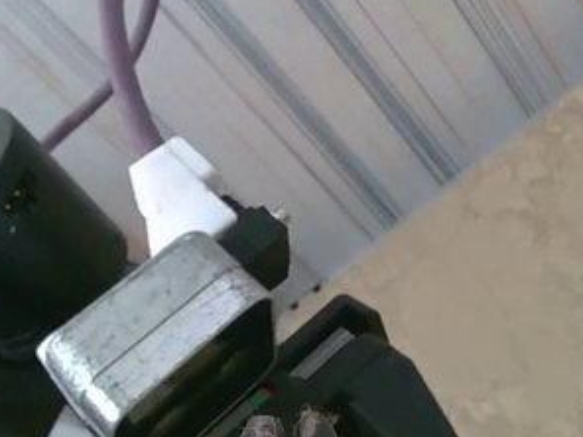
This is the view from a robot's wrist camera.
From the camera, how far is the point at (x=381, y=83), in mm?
760
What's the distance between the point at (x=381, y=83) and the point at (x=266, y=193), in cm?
16
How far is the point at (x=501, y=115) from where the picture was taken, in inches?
32
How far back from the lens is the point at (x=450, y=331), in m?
0.63
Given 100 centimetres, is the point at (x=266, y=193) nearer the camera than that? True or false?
True.
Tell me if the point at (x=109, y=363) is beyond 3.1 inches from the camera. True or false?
True.
